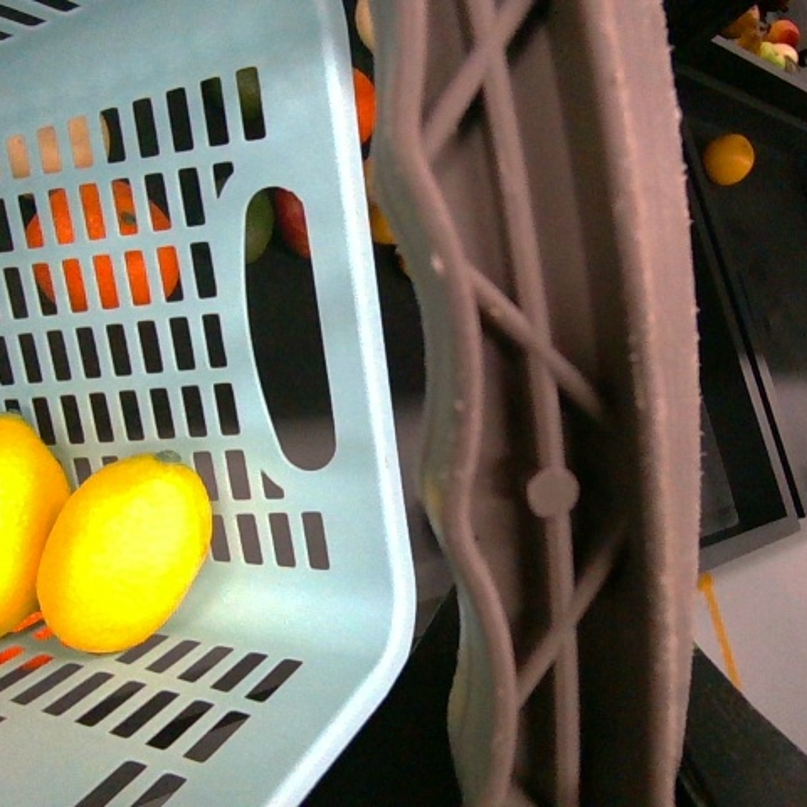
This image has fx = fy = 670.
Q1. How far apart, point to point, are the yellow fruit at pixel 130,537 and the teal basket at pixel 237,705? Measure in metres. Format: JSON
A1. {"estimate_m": 0.074}

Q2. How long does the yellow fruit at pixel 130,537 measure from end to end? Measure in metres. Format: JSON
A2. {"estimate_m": 0.078}

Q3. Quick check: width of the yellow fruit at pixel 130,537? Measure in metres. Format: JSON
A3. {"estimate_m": 0.053}

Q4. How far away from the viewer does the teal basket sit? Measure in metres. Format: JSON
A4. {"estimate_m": 0.229}

